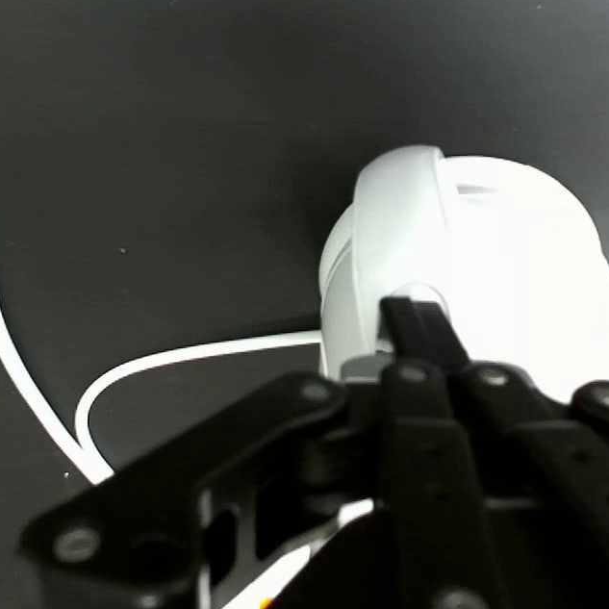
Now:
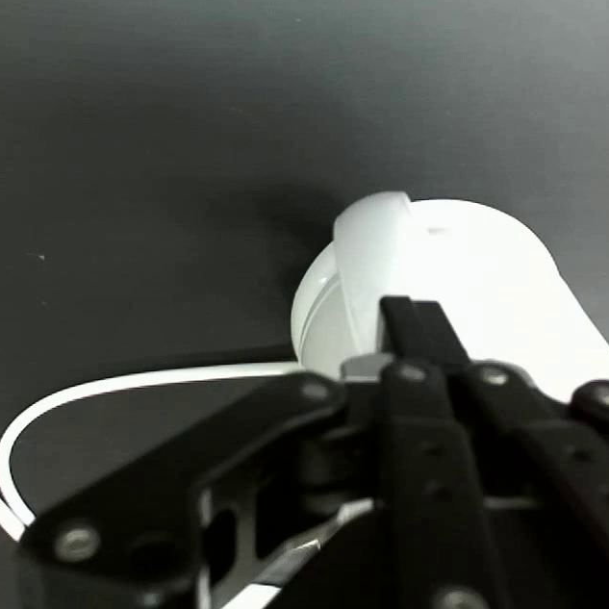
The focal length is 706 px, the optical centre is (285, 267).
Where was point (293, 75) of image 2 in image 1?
[355, 89]
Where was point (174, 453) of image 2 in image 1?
on the gripper
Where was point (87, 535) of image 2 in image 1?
on the gripper
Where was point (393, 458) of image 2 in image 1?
on the gripper
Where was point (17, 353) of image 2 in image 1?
[99, 331]
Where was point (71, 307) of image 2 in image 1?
[146, 293]
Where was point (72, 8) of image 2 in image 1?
[147, 27]
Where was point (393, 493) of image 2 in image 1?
on the gripper
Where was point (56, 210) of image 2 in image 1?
[132, 208]
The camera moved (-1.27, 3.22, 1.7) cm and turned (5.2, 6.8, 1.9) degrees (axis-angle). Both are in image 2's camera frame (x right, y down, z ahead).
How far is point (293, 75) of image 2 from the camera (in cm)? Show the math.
In image 1: (355, 89)
Lens distortion: small
With the camera's turn undone = (355, 89) rotated by (-5.2, -6.8, -1.9) degrees = (266, 156)
Shift in y = 156 - 75 = 81 px
Pixels from centre = 156 - 267 = -111 px
Depth = (focal length * move down - pixels from centre * move ahead) / shift = (706 * 3.22 - (-111) * 1.7) / 81 = (2273.32 - (-188.7)) / 81 = 2462.02 / 81 = 30.4 cm
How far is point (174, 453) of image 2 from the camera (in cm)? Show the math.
In image 1: it moves with the camera, so can't triangulate
Depth by eye ~ 10.3 cm
